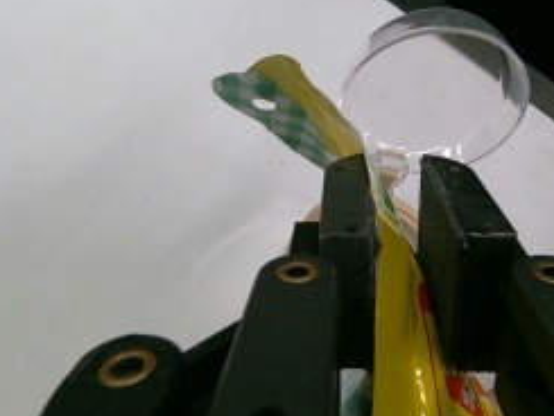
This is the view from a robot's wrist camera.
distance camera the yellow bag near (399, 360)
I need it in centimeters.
approx. 8 centimeters
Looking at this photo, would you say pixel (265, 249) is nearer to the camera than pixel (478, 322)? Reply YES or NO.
NO
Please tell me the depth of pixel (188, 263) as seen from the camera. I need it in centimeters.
approx. 30 centimeters
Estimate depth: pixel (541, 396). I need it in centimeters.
approx. 7 centimeters
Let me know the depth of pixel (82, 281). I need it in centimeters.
approx. 28 centimeters
